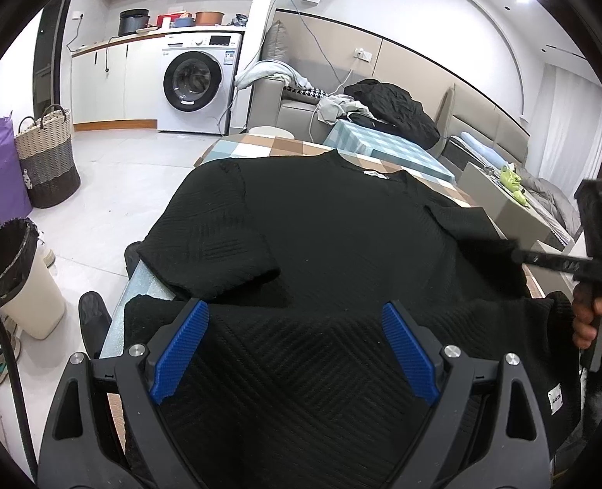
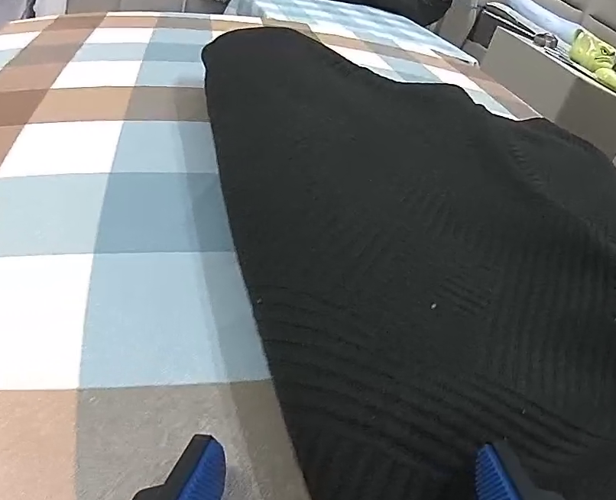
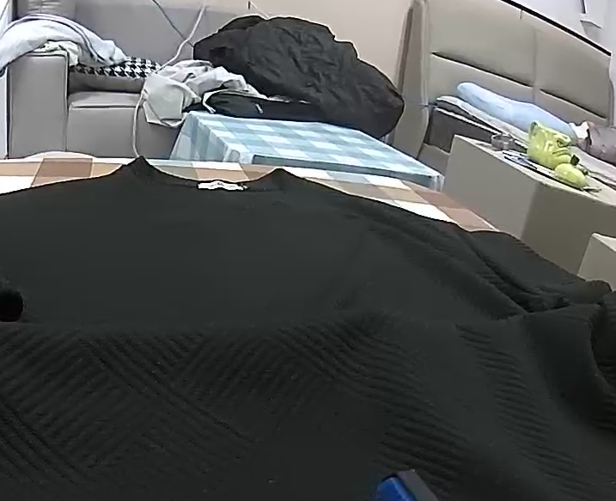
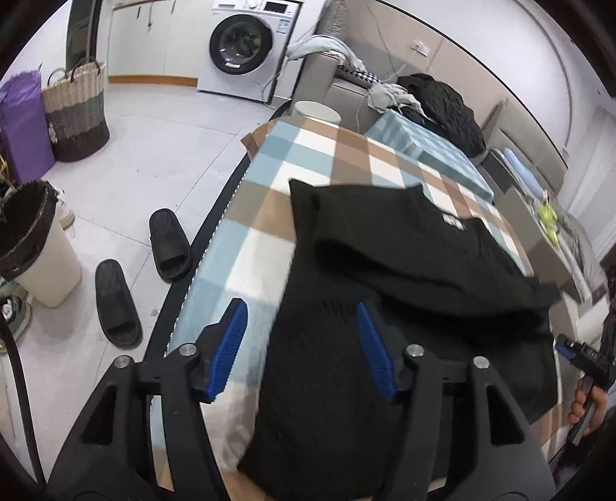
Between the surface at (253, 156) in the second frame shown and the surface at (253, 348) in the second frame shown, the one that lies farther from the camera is the surface at (253, 156) in the second frame shown.
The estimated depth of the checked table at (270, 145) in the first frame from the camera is 0.51 meters.
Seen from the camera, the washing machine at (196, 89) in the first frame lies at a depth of 1.59 meters.
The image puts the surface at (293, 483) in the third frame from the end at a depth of 0.14 meters.
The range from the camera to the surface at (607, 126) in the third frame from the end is 0.87 meters.
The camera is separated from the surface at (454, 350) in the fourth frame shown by 0.21 meters.
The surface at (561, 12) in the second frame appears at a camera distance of 2.73 meters.
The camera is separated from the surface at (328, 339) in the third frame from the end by 0.16 meters.
